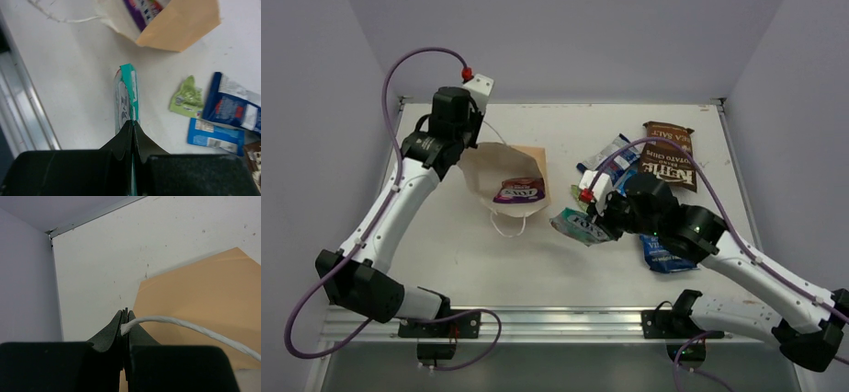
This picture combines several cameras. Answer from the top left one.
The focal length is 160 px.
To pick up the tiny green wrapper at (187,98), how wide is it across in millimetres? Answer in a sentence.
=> The breadth of the tiny green wrapper at (187,98) is about 68 mm.
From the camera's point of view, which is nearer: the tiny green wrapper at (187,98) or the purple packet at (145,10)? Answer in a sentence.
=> From the camera's viewpoint, the closer of the tiny green wrapper at (187,98) and the purple packet at (145,10) is the purple packet.
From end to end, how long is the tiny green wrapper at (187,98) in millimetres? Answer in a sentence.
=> Measured along its longest side, the tiny green wrapper at (187,98) is about 99 mm.
